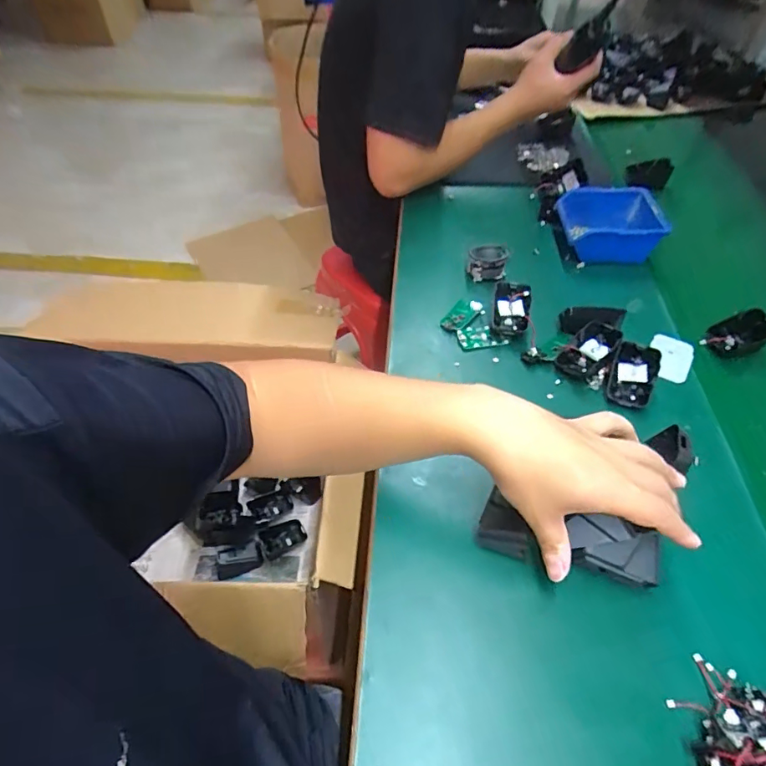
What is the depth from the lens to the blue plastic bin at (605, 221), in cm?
68.8
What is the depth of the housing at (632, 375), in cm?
53.4
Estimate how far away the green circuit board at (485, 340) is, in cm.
58.4
